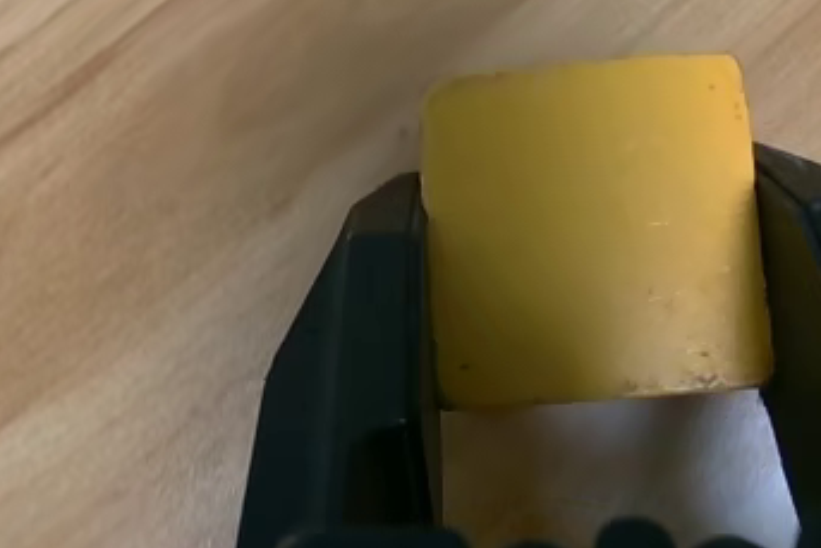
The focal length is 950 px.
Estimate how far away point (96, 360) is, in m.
0.15
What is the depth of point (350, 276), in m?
0.10
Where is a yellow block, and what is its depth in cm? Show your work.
Position in the image: (592, 235)
Opposite edges: (576, 66), (607, 397)
Apparent span = sqrt((607 - 576)^2 + (397 - 66)^2) = 332 px
Actual span: about 3.9 cm
Distance = focal length * actual span / apparent span = 950 * 3.9 / 332 = 11.2 cm
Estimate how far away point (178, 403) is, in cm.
14.7
